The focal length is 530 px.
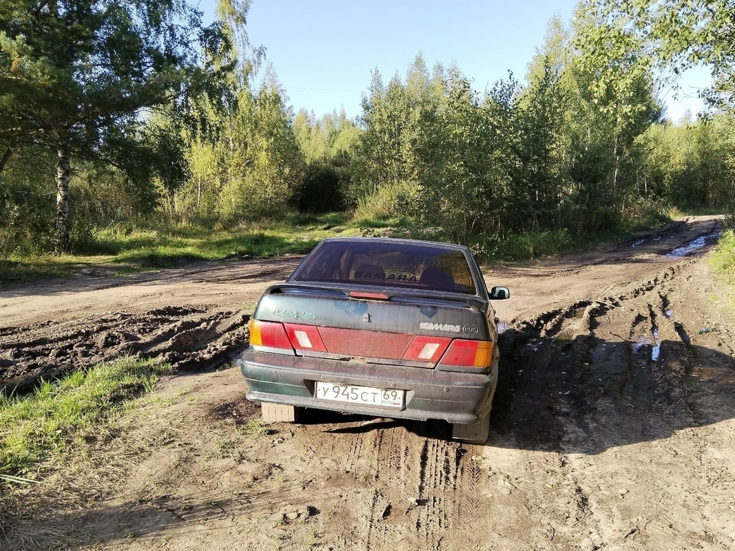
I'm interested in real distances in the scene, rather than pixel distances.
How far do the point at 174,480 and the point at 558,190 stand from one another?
19.9 m

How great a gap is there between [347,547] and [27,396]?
340cm

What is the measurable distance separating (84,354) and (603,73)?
8848 millimetres

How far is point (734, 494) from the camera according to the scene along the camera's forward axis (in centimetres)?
339

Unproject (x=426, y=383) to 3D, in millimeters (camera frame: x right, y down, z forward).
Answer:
(391, 713, 3509)

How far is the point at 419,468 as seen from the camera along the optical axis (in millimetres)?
3653

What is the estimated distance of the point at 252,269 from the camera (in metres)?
14.9

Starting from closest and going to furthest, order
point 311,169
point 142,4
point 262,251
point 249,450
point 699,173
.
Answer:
point 249,450
point 142,4
point 262,251
point 311,169
point 699,173

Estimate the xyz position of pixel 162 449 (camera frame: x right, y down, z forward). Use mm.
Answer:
(-1437, 1223, 3796)

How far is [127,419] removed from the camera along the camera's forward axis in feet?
14.1

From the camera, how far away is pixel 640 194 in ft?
124

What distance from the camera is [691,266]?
15124mm

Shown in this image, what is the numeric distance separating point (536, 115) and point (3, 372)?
17.2m

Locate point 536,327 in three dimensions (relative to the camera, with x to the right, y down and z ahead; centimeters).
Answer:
(262, 80, 821)

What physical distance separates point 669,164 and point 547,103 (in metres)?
37.3

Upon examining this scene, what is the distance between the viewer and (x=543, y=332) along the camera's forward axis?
7927 mm

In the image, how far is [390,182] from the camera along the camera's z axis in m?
34.3

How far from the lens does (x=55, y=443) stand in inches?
148

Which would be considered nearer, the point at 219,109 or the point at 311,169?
the point at 219,109

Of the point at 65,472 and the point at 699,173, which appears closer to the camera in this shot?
the point at 65,472

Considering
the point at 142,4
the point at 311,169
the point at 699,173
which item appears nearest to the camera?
the point at 142,4

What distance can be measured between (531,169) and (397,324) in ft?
53.5

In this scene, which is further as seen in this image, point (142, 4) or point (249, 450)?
point (142, 4)
